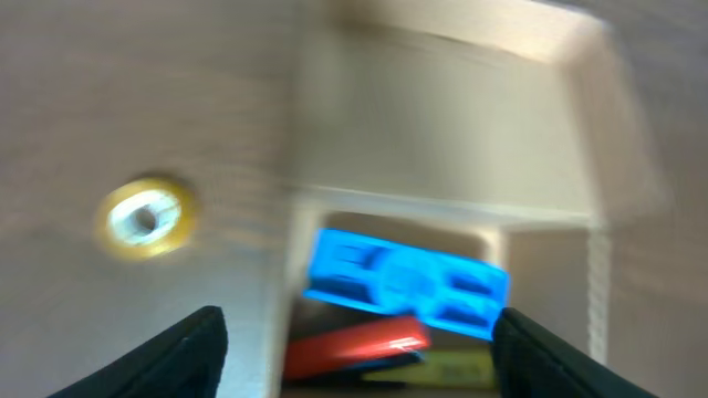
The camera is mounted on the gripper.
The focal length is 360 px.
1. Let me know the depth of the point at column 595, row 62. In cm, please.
24.1 centimeters
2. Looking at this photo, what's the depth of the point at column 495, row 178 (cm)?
21.4 centimeters
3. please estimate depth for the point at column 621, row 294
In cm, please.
33.0 centimeters
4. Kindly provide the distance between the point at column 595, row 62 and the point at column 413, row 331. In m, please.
0.219 meters
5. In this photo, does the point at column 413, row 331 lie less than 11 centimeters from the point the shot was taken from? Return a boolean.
False
